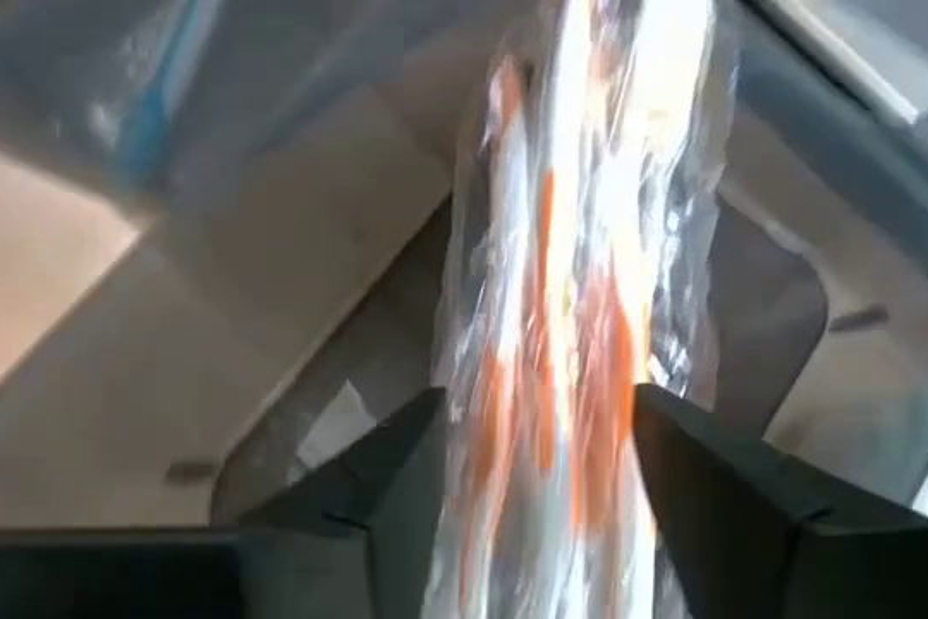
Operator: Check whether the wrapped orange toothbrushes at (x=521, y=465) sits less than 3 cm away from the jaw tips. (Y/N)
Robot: Y
